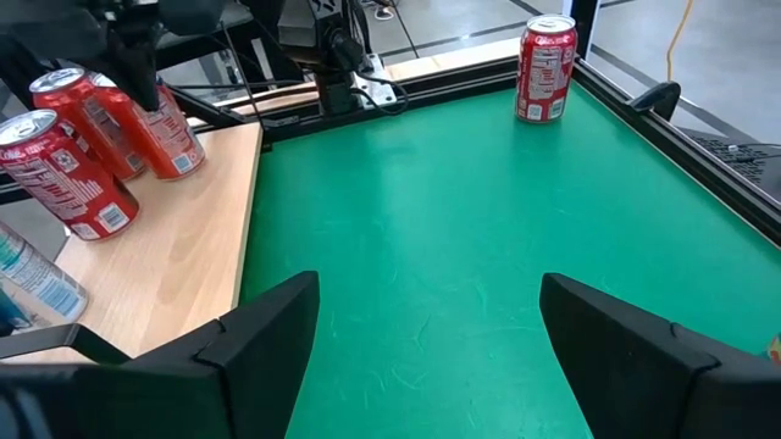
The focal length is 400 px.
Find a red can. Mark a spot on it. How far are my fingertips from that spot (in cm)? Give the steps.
Where the fingertips would meet: pixel (433, 288), depth ≈ 10.9 cm
Red can: pixel (79, 190), depth ≈ 36.5 cm
Ahead = object depth - fingertip depth = 36.5 - 10.9 = 25.6 cm
Right of the fingertips ≈ -30.5 cm
Down from the fingertips ≈ -4.7 cm
Distance = √(ahead² + right² + down²) = √(25.6² + (-30.5)² + (-4.7)²) = 40.1 cm
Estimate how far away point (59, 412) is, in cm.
3.4
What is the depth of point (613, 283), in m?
0.356
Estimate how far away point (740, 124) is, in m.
1.849
